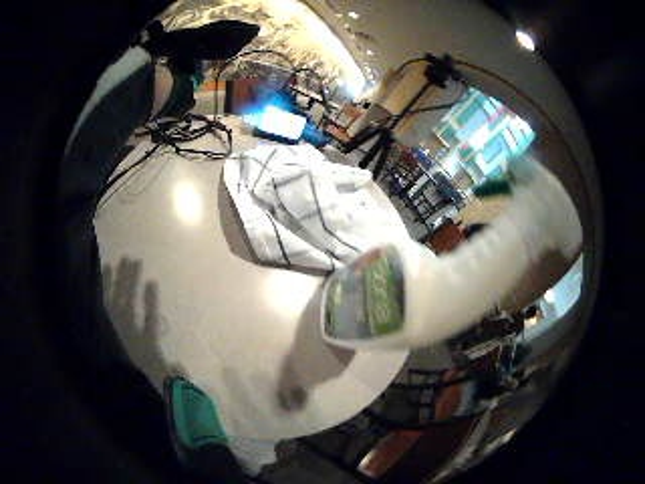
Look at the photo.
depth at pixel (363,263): 15.8 cm
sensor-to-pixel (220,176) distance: 21.2 cm
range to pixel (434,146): 357.0 cm
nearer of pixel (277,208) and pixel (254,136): pixel (277,208)
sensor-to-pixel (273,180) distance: 19.3 cm
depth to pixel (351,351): 16.9 cm
